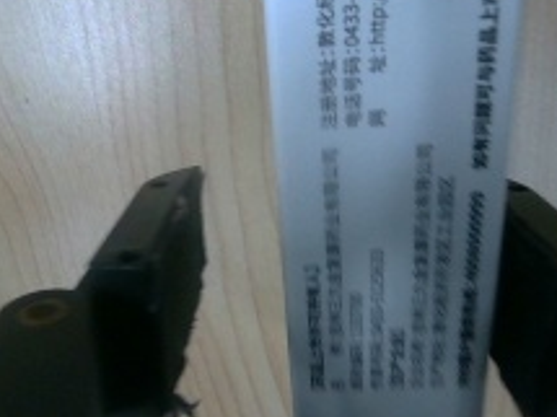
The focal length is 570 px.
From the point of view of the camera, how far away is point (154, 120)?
0.162 metres

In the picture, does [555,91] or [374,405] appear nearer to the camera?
[374,405]

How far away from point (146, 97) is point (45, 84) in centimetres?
2.9

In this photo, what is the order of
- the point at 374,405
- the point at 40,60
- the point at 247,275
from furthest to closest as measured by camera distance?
the point at 247,275, the point at 40,60, the point at 374,405

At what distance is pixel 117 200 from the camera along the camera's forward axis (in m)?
0.173

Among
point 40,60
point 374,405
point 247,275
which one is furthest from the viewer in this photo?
point 247,275

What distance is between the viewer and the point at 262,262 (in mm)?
181

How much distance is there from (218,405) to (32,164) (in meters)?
0.107

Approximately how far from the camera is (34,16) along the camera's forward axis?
151 millimetres

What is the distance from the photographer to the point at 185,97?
6.27 inches

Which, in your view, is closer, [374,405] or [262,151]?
[374,405]

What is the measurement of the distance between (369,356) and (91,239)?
130 mm

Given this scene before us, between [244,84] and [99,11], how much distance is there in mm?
44

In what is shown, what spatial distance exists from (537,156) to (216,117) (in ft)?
0.311

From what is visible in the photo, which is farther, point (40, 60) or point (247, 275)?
point (247, 275)

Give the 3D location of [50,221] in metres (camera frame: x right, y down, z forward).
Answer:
(-0.072, 0.004, 0.176)

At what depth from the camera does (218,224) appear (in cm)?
17.6

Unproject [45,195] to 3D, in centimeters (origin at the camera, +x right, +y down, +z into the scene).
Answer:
(-7.2, -0.4, 17.3)

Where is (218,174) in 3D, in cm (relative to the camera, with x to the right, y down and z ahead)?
(-1.8, -1.0, 16.9)

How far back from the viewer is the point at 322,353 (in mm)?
69

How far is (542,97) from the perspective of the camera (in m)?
0.158

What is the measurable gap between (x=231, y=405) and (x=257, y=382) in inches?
0.57

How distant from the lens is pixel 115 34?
152 millimetres
